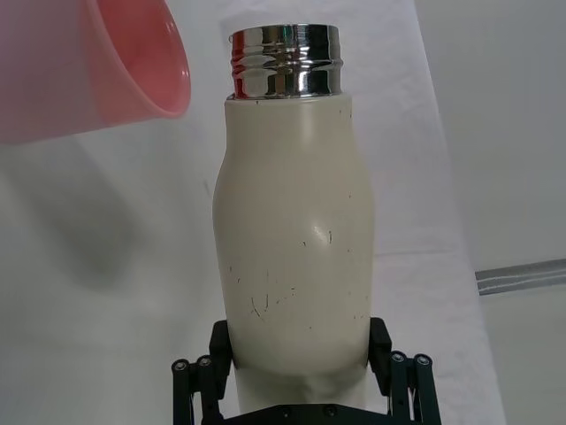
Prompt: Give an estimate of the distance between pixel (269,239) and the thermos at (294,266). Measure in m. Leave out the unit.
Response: 0.013

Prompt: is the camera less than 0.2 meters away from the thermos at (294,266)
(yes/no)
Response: yes

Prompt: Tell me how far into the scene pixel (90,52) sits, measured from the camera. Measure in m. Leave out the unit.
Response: 0.123

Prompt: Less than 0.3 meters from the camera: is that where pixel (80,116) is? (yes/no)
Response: yes

